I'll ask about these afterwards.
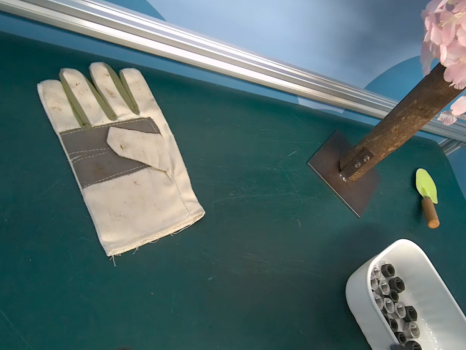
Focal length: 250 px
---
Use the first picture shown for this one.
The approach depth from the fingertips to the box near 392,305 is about 9.4 in.
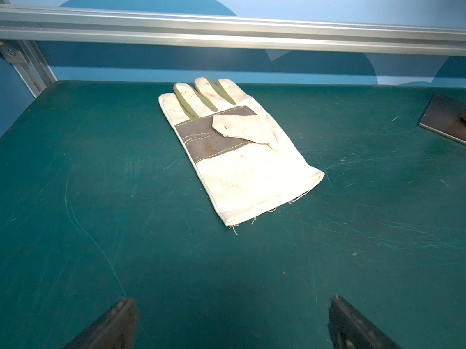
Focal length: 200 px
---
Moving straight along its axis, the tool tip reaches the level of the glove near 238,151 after 6.5 in.
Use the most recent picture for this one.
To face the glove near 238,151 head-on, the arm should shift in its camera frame up.
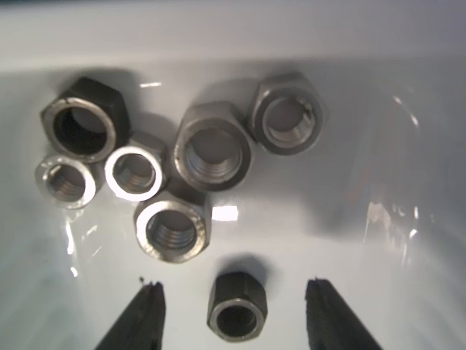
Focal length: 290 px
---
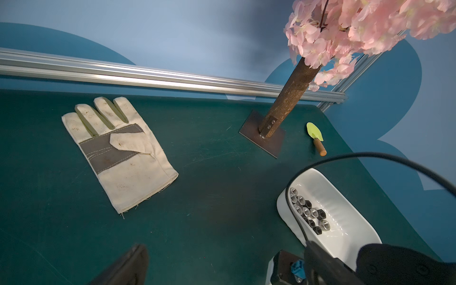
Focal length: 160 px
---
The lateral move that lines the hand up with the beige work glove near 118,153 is 8.5 in to the left.
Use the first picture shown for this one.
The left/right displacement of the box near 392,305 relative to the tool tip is 8.4 in to the right.
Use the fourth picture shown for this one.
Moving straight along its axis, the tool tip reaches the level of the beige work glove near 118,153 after 8.9 in.
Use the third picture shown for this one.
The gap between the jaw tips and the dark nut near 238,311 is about 0.6 in.
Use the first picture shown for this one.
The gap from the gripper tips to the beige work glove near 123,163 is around 12.2 in.
